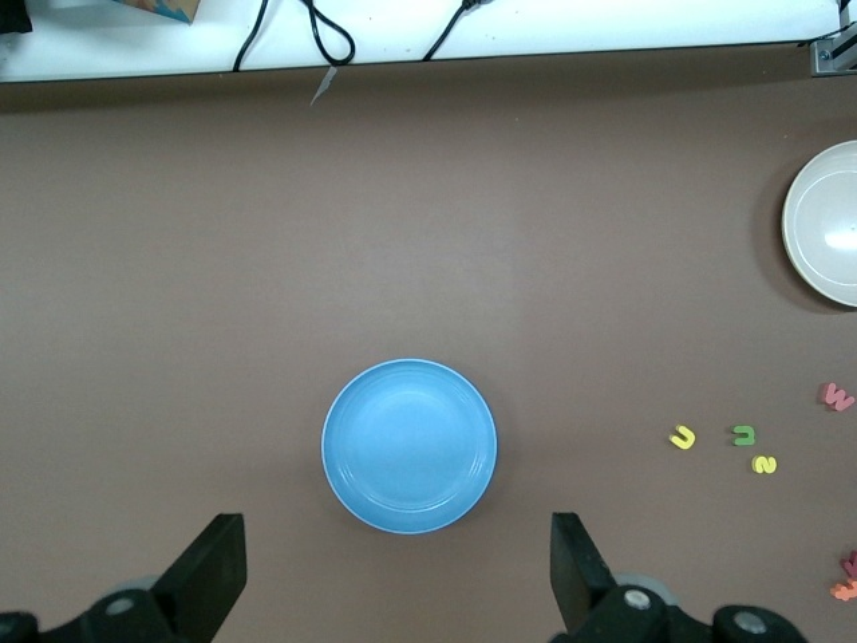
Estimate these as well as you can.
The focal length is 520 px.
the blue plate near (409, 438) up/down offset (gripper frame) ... down 10 centimetres
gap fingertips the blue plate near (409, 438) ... 44 centimetres
